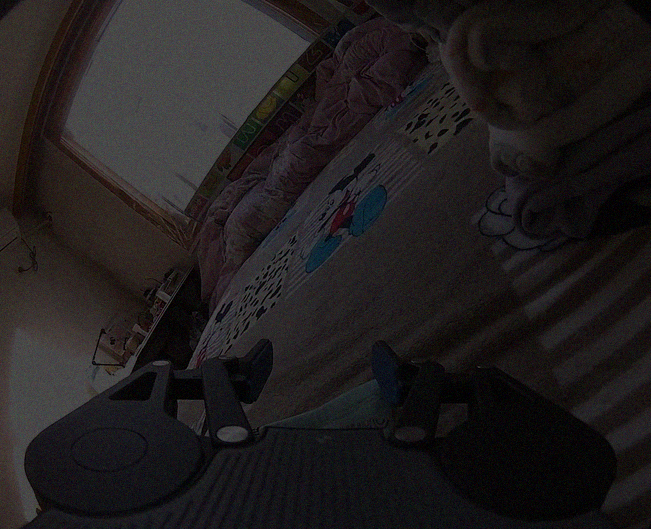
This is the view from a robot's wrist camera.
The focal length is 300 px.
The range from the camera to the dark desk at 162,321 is 60 inches.
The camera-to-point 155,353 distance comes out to 74 inches.
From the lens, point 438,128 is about 15 inches away.
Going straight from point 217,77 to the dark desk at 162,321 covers 54 inches.
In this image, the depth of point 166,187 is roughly 64 inches.
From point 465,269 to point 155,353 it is 87 inches.
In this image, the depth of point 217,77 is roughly 51 inches.
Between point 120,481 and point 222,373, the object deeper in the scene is point 222,373.
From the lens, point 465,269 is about 8 inches away.
